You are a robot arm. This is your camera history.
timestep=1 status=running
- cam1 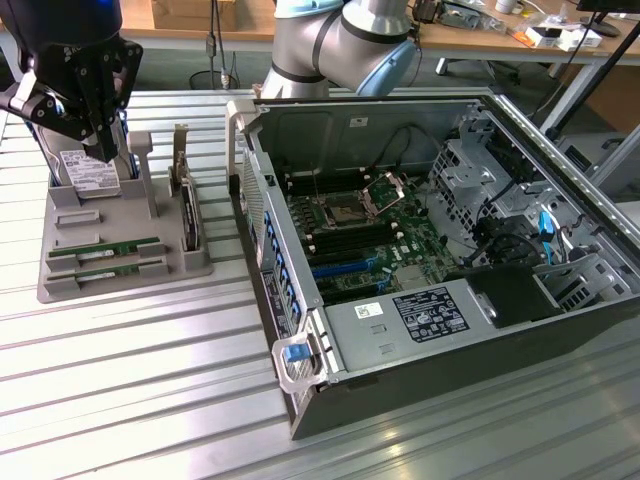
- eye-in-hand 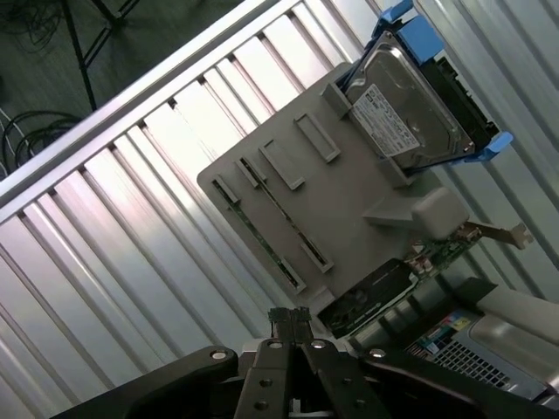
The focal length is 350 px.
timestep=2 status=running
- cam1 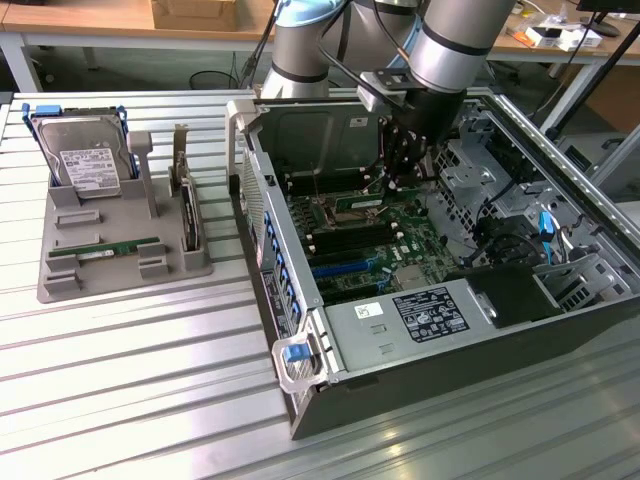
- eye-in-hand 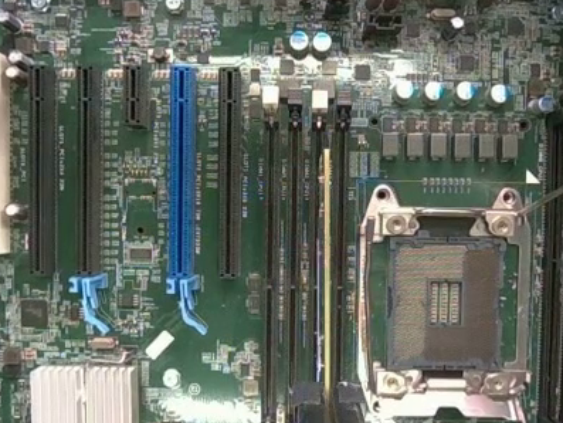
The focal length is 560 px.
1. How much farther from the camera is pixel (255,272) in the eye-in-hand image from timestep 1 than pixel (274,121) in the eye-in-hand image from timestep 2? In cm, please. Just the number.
13.0
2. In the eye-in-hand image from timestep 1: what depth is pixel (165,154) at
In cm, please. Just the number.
36.8
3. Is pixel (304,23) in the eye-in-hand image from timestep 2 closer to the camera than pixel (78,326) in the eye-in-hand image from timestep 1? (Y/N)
Y.
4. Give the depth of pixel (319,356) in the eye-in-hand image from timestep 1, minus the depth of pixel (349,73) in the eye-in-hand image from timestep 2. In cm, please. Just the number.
-14.3
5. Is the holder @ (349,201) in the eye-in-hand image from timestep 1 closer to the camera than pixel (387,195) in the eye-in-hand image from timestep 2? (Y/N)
N.
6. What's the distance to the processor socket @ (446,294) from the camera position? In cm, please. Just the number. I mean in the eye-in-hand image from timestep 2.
24.4
